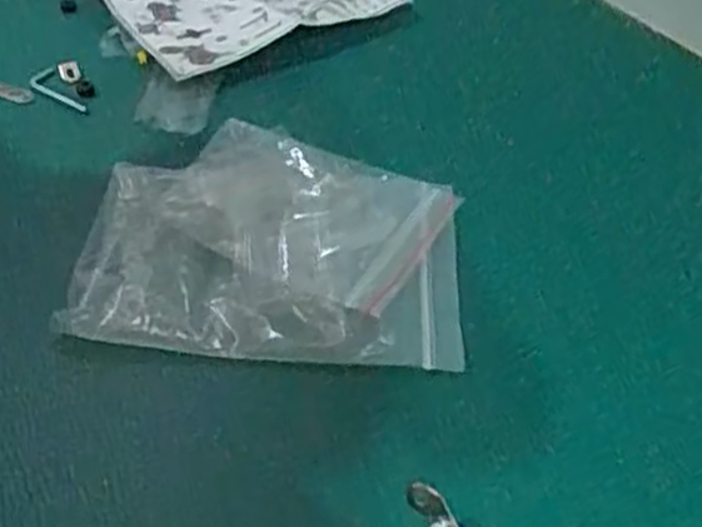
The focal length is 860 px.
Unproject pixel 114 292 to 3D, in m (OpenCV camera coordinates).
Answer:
(-0.101, 0.012, 0.364)

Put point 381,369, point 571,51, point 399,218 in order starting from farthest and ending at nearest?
point 571,51
point 399,218
point 381,369

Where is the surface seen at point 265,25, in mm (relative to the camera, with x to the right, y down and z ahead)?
(-51, -143, 517)

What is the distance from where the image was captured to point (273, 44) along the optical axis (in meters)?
0.504

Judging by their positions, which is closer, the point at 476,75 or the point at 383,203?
the point at 383,203

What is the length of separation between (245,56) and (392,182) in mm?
141

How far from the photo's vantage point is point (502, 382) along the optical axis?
347 mm

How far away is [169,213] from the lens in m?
0.395

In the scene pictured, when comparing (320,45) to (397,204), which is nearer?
(397,204)

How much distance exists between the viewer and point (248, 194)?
0.398 metres

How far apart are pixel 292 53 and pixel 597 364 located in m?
0.251

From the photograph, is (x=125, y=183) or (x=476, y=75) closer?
(x=125, y=183)

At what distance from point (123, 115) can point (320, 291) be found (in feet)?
0.603

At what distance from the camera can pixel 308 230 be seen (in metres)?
0.387

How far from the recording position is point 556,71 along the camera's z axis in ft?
1.608

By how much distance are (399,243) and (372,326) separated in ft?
0.147

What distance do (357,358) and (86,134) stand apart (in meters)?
0.231

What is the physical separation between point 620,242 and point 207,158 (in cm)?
20.0

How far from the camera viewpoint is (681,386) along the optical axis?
0.361m

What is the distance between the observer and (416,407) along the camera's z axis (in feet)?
1.107

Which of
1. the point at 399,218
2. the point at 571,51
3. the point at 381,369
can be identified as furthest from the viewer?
the point at 571,51

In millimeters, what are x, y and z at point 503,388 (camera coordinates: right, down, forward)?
(60, 49, 345)

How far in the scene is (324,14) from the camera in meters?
0.537
